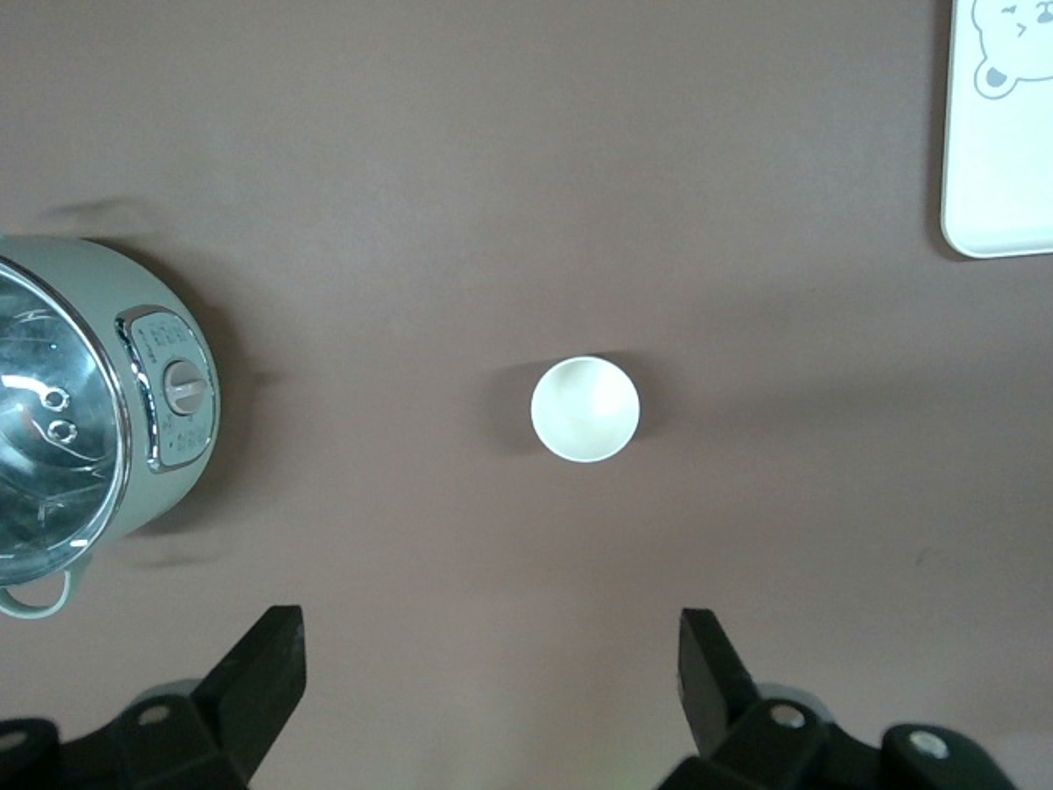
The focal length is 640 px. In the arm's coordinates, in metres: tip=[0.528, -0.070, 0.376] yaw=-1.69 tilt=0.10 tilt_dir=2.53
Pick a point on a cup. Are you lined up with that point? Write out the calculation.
Cup: pixel (586, 402)
Where the gripper would land: (537, 412)
Offset right in the picture ~ 0.038 m
Offset up in the picture ~ -0.005 m
Picture right, in the arm's axes = (cos(yaw), sin(yaw)) = (cos(-1.69), sin(-1.69)) = (-0.119, -0.993)
Picture up, in the arm's axes = (-sin(yaw), cos(yaw)) = (0.993, -0.119)
Move = offset right * picture right + offset up * picture up = 0.038 * (-0.119, -0.993) + (-0.005) * (0.993, -0.119) = (-0.009, -0.037) m
New position = tip + move = (0.528, -0.070) + (-0.009, -0.037) = (0.519, -0.107) m
Length of the move = sqrt((-0.009)**2 + (-0.037)**2) = 0.038 m
Lined up (within 0.02 m)? 0.038 >= 0.02, so no
